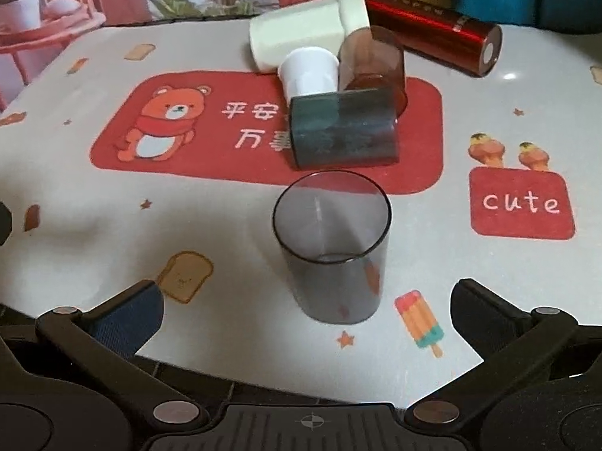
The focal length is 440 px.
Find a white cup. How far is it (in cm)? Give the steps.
Location: (309, 70)
Endpoints: (281, 80), (338, 64)
Span in pixels = √((338 − 281)² + (80 − 64)²) = 59 px
True span ≈ 5.9 cm
Depth = focal length × true span / span in pixels = 440 × 5.9 / 59 = 44.0 cm
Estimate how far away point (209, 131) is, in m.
0.452
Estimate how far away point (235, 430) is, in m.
0.053
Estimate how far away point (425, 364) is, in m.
0.265
